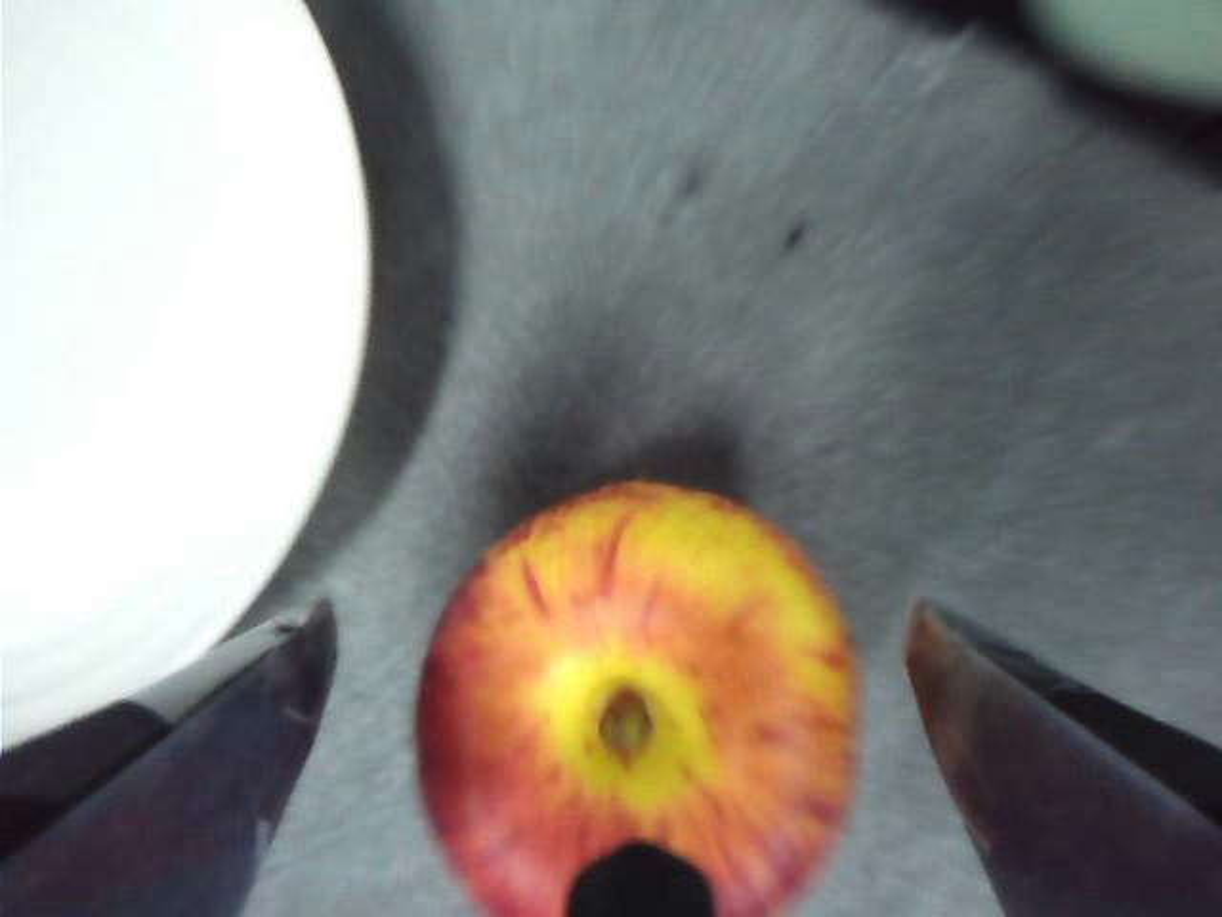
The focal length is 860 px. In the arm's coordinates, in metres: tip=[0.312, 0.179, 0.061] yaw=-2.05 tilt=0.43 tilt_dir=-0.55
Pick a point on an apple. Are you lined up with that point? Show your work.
Apple: pixel (640, 698)
Where the gripper would land: (625, 622)
Offset right in the image ≈ 0.002 m
Offset up in the image ≈ -0.008 m
Image right, in the arm's axes = (cos(yaw), sin(yaw)) = (cos(-2.05), sin(-2.05)) = (-0.461, -0.887)
Image up, in the arm's axes = (-sin(yaw), cos(yaw)) = (0.887, -0.461)
Move = offset right × image right + offset up × image up = 0.002 × (-0.461, -0.887) + (-0.008) × (0.887, -0.461) = (-0.008, 0.002) m
Target = tip + move = (0.312, 0.179) + (-0.008, 0.002) = (0.304, 0.181) m
Length of the move = √((-0.008)² + 0.002²) = 0.008 m
Lined up (within 0.02 m)? 0.008 < 0.02, so yes
